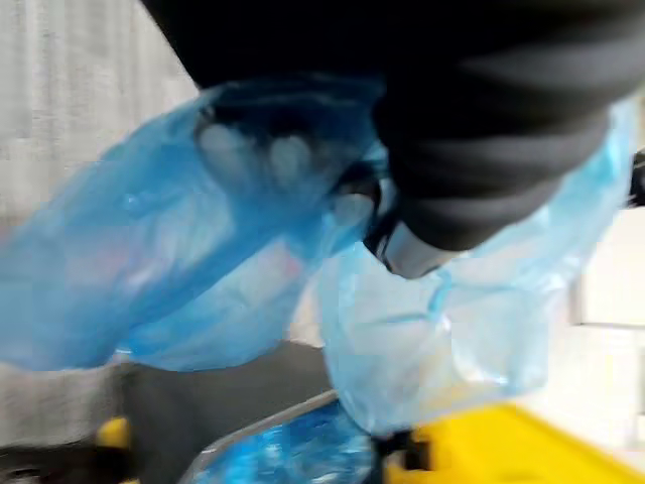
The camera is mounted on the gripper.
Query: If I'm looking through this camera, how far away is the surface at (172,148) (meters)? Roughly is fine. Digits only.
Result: 0.10
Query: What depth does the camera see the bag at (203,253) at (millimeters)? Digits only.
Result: 114
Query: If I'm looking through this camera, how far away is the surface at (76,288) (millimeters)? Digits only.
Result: 114
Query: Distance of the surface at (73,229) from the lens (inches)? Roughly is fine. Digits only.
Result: 4
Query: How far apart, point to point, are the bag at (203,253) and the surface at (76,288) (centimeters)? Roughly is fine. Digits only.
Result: 5
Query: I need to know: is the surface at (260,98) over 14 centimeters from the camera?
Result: no
